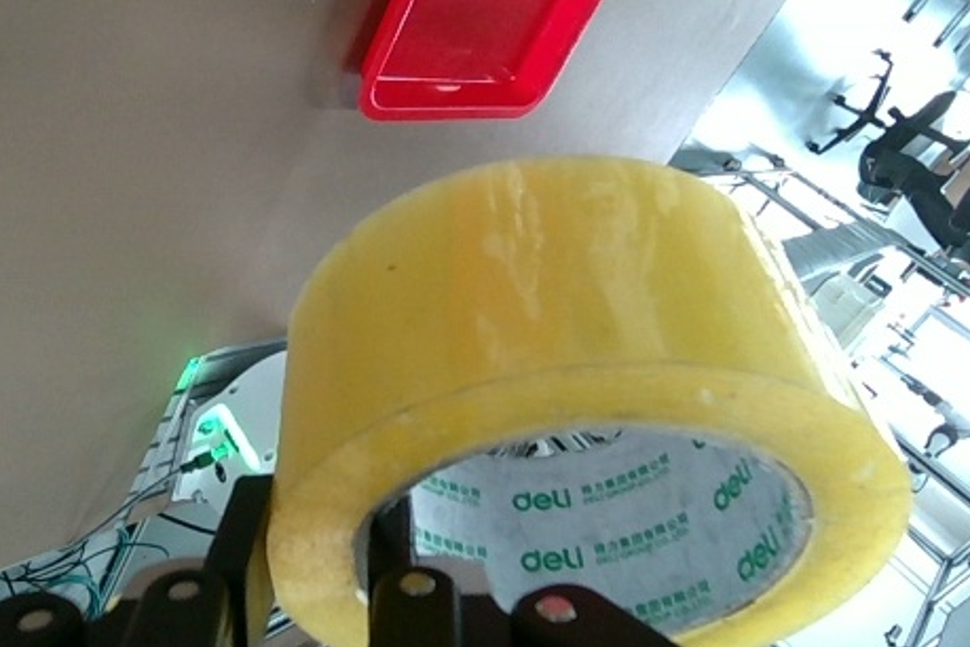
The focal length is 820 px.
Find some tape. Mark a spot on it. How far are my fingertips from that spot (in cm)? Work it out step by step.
Where the fingertips would meet: at (323, 521), depth ≈ 16.4 cm
Tape: at (594, 307), depth ≈ 11.6 cm
Ahead = object depth − fingertip depth = 11.6 − 16.4 = -4.8 cm
Right of the fingertips ≈ 4.1 cm
Down from the fingertips ≈ -4.9 cm
Total distance = √(ahead² + right² + down²) = √((-4.8)² + 4.1² + (-4.9)²) = 8.0 cm
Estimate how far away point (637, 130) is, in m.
1.14
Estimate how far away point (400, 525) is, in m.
0.14
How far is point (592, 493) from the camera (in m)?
0.19
